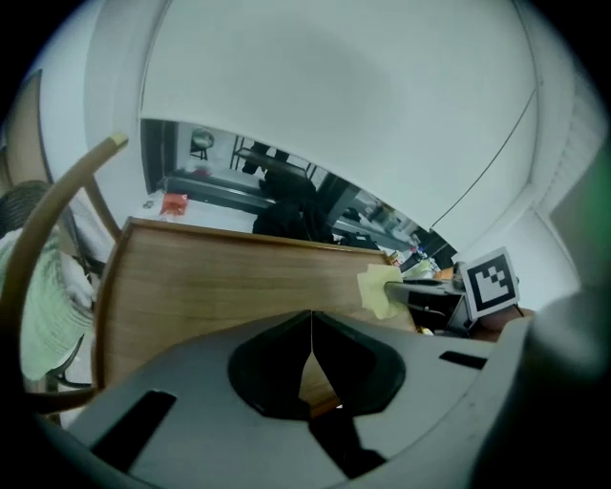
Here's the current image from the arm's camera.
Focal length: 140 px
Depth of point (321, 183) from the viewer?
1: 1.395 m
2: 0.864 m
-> 2
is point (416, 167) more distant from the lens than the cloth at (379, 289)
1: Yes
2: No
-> 1
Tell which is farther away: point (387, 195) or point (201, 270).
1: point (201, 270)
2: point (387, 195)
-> 2
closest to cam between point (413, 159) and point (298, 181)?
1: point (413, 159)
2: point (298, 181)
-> 1
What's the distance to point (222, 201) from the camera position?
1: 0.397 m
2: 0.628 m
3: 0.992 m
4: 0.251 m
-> 2
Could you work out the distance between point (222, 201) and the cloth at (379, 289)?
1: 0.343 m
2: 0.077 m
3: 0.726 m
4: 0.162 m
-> 3
